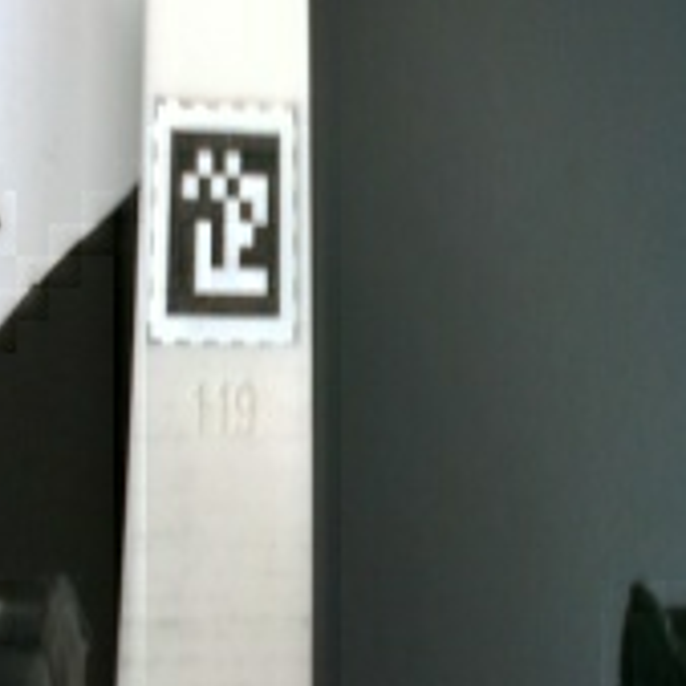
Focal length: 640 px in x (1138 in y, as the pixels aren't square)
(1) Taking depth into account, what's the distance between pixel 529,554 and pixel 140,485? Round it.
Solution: approx 0.08 m
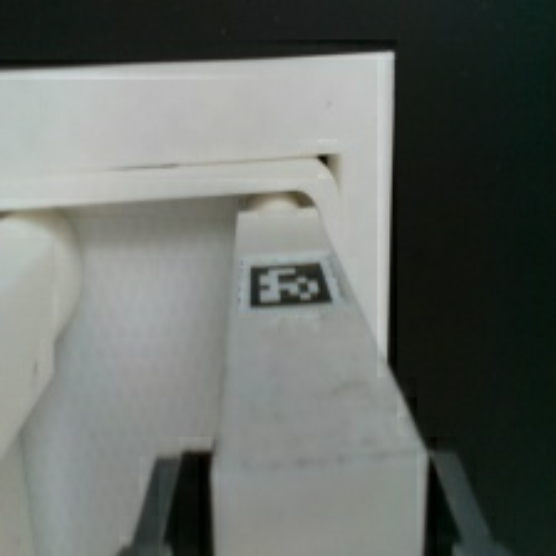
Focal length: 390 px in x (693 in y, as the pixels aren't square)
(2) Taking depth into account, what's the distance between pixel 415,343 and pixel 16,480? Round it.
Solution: approx 0.20 m
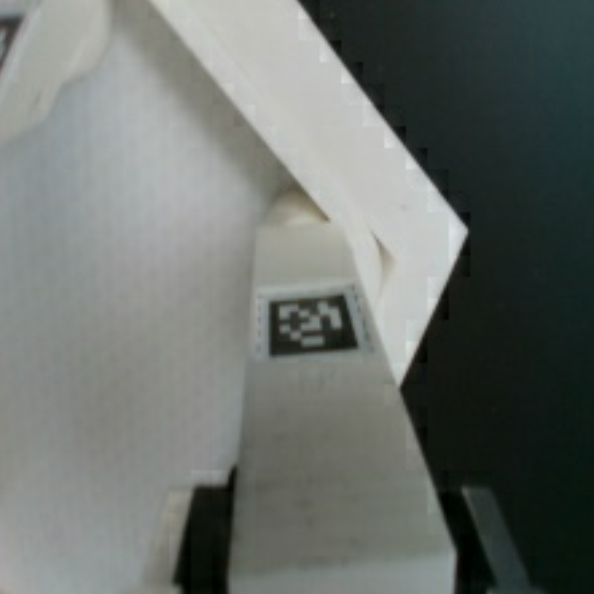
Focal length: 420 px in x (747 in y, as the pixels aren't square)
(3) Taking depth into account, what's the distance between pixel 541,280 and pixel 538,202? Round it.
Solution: approx 0.02 m
